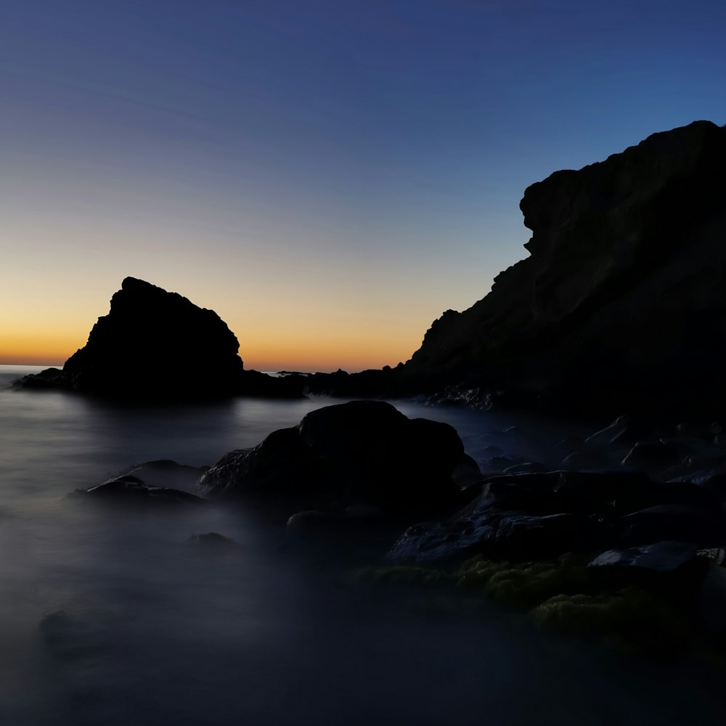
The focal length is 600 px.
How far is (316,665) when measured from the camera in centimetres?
446

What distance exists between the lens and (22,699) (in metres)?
3.95

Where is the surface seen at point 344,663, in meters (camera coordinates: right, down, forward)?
(-0.14, 2.22, 4.47)

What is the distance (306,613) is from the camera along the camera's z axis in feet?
17.5

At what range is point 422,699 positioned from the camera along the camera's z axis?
3977mm

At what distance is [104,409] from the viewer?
36.2 meters

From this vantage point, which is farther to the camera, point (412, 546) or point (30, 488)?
point (30, 488)

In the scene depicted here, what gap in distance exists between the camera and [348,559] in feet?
21.1

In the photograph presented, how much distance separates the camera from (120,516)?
8555 mm

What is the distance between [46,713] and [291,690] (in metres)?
1.54

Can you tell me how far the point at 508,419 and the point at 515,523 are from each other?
19623 mm

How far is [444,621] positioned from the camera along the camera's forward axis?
16.5 ft

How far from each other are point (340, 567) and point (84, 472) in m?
10.3

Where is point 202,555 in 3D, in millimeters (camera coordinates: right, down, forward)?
(-1869, 2232, 7027)

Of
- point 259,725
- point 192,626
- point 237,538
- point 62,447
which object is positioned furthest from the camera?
point 62,447

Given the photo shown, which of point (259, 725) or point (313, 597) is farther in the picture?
point (313, 597)

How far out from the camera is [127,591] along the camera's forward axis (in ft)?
19.6

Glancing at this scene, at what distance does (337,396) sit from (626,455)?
39.9 m

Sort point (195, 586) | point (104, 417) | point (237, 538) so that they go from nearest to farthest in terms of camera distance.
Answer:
point (195, 586) < point (237, 538) < point (104, 417)

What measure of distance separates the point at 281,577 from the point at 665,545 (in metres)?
3.67

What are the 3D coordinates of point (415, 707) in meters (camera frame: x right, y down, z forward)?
(0.34, 2.22, 3.89)

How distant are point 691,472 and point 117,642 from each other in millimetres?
9361
